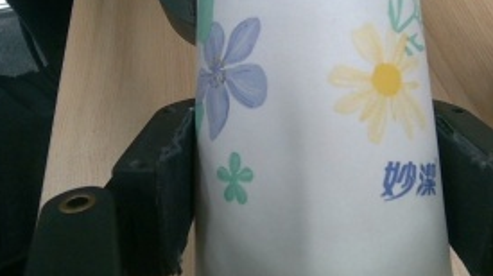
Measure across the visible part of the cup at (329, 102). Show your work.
True span ~ 4.9 cm
Opposite edges: (196, 104), (430, 102)
Span in the image = sqrt((430 - 196)**2 + (104 - 102)**2) = 234 px
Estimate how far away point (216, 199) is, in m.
0.076
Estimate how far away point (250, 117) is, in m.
0.073
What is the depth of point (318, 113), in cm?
6.9
